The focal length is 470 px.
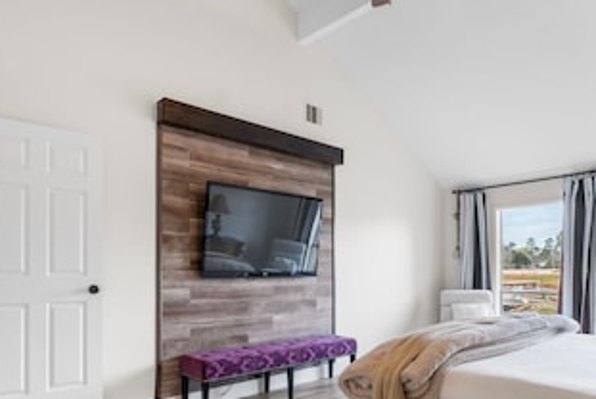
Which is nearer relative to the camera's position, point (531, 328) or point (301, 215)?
point (531, 328)

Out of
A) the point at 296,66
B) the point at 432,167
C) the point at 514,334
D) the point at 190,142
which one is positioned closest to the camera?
the point at 514,334

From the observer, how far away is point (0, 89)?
3.04m

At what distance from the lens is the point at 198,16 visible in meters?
4.04

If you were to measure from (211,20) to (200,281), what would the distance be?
6.98 ft

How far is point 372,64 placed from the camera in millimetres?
4977

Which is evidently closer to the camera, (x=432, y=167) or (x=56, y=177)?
(x=56, y=177)

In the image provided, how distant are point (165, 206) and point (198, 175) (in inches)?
14.8

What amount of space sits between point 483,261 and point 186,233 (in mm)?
3865

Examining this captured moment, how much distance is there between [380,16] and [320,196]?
1703mm

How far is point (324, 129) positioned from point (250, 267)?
167cm

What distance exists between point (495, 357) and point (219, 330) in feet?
7.64

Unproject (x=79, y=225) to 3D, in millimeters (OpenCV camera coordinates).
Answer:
(-1400, 199, 3125)

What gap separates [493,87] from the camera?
4576mm

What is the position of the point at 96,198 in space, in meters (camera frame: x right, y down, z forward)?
(-1.32, 0.03, 3.21)

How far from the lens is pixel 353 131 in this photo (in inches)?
201

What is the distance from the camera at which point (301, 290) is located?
172 inches

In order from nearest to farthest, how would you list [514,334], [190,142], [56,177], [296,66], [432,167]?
1. [514,334]
2. [56,177]
3. [190,142]
4. [296,66]
5. [432,167]

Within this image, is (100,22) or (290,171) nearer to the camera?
(100,22)

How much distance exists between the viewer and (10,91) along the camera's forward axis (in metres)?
3.07

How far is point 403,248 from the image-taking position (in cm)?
555

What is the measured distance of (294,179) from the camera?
4.44 metres

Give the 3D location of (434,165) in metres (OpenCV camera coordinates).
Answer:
(1.76, -0.38, 5.97)
